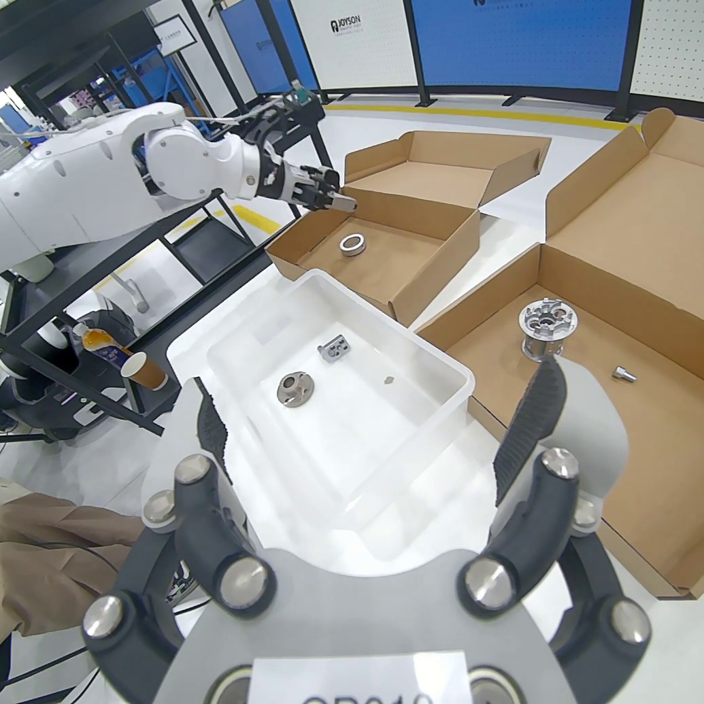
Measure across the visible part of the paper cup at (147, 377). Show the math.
Real size: about 11.3 cm
Opposite edges: (128, 359), (159, 389)
Apparent size = sqrt((159 - 128)^2 + (389 - 359)^2) = 43 px
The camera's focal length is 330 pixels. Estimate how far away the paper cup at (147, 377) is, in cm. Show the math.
Distance = focal length * real size / apparent size = 330 * 11.3 / 43 = 86.7 cm
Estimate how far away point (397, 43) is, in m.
2.198
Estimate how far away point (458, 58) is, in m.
1.954
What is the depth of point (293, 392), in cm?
44.8
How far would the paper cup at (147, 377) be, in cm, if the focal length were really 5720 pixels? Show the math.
Distance = focal length * real size / apparent size = 5720 * 11.3 / 43 = 1503.2 cm
